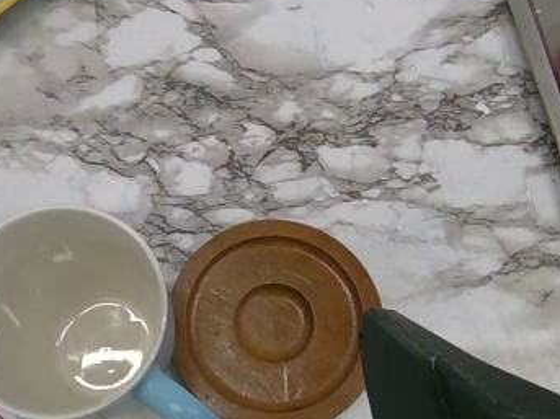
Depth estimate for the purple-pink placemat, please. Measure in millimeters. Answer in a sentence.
I can't spot any purple-pink placemat.

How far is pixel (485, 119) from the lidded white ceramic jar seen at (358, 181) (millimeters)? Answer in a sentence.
This photo doesn't show any lidded white ceramic jar.

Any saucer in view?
yes

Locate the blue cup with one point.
(64, 310)

